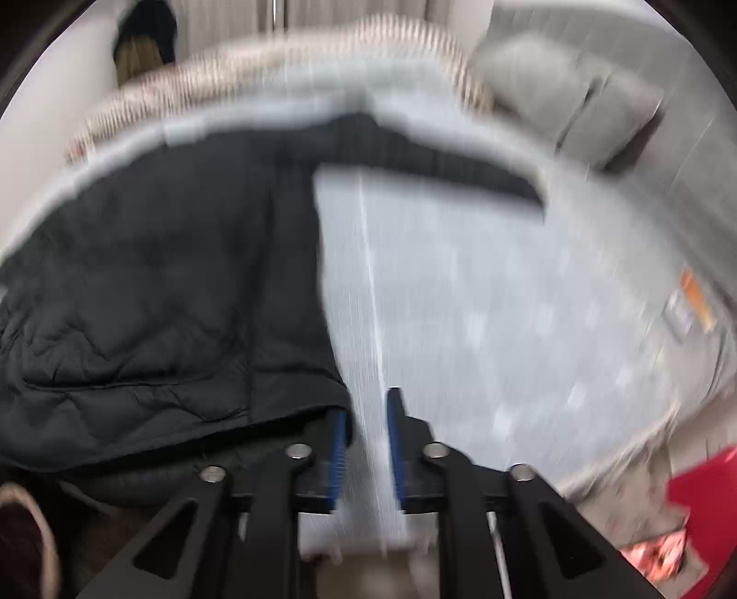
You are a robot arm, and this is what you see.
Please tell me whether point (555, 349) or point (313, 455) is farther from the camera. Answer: point (555, 349)
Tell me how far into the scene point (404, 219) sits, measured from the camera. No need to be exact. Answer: 0.30 metres
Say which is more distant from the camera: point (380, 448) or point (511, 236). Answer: point (511, 236)
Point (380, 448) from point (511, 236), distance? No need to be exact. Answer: 0.28 metres
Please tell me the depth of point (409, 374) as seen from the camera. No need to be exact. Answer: 0.20 metres
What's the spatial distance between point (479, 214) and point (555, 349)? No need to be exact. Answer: 0.19 metres
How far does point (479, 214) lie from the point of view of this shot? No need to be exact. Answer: 0.32 metres
